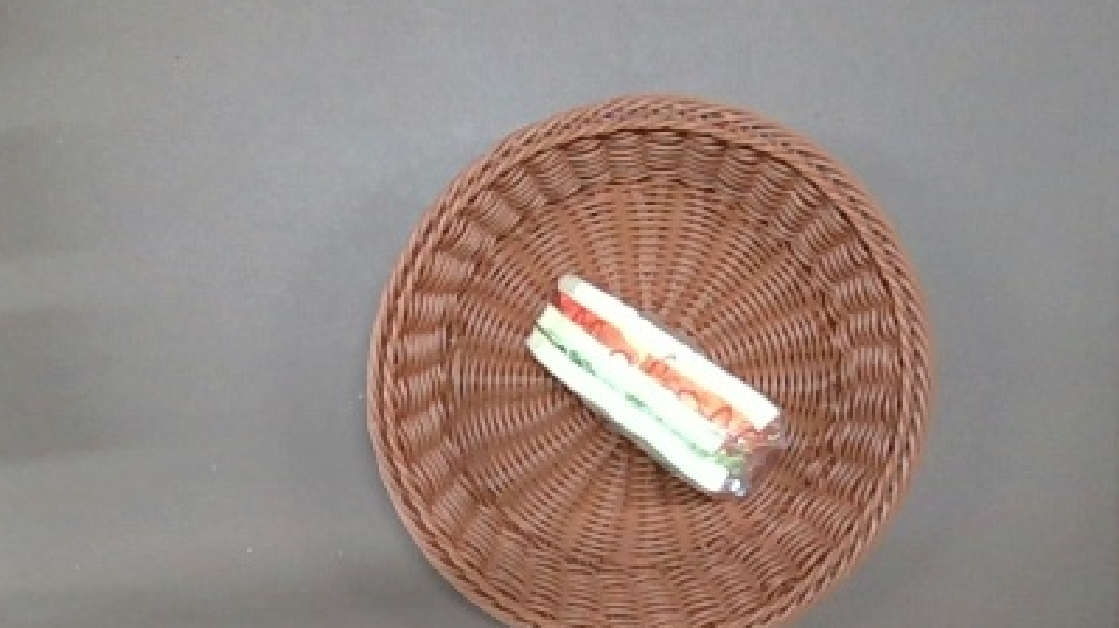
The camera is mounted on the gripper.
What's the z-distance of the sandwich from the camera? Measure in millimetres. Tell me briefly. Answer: 526 millimeters from the camera.
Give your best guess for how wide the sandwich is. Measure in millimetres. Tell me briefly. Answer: About 53 millimeters.
